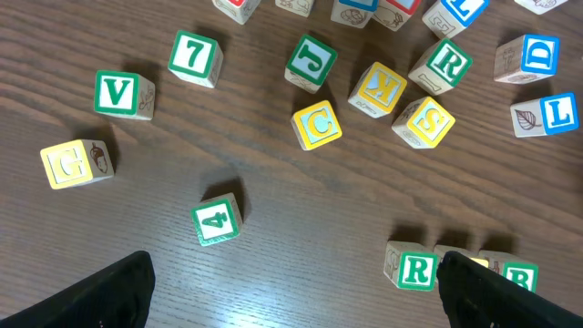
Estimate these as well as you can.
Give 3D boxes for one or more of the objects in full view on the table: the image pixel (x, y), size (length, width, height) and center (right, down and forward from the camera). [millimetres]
1. wooden alphabet block: [78, 162]; [35, 32, 32]; [-159, 0, 226] mm
2. wooden alphabet block: [125, 95]; [34, 32, 31]; [-125, -50, 227] mm
3. wooden alphabet block: [194, 58]; [34, 33, 32]; [-71, -77, 230] mm
4. wooden alphabet block: [379, 88]; [35, 33, 31]; [66, -57, 239] mm
5. wooden alphabet block: [424, 122]; [35, 35, 31]; [103, -32, 242] mm
6. wooden alphabet block: [527, 58]; [35, 34, 31]; [195, -85, 247] mm
7. wooden alphabet block: [552, 115]; [34, 30, 31]; [212, -40, 249] mm

